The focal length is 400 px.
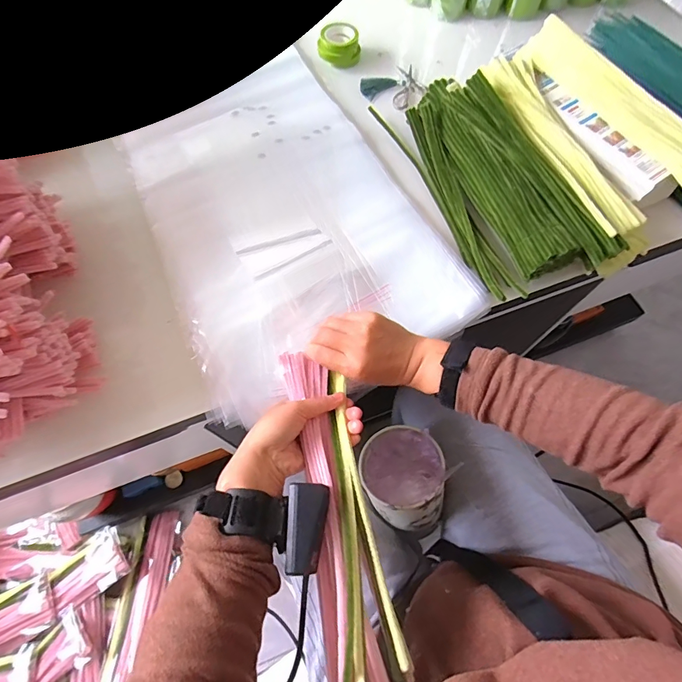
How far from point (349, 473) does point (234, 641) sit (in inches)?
5.91

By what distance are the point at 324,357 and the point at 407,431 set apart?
0.617 feet

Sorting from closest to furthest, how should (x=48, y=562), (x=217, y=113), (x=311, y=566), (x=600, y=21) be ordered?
(x=311, y=566), (x=217, y=113), (x=600, y=21), (x=48, y=562)

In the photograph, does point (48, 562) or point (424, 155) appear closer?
point (424, 155)

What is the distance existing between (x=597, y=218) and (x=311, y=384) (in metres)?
0.37

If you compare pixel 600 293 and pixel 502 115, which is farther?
pixel 600 293

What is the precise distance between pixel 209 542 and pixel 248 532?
0.095 feet

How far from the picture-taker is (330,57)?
2.187ft

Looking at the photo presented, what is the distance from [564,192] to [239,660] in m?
0.55

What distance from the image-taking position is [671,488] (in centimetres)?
26.8

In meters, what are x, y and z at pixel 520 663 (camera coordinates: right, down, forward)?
(0.115, 0.207, 0.258)

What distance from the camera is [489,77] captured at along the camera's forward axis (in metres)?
0.56

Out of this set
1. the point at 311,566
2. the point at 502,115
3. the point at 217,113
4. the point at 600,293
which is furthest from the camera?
the point at 600,293

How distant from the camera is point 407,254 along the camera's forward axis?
0.50m

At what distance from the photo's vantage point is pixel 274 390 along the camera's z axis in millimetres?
436

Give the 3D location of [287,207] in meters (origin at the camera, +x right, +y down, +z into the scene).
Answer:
(-0.070, -0.177, 0.535)

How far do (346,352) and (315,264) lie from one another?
0.508 feet

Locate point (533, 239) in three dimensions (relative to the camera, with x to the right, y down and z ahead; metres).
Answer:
(0.222, -0.117, 0.465)

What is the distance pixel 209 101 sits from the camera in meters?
0.64

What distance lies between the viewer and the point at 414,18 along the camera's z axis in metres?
0.78

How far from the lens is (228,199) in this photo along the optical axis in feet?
1.77

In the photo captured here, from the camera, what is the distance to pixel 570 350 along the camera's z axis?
3.686 feet

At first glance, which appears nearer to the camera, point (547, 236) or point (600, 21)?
point (547, 236)
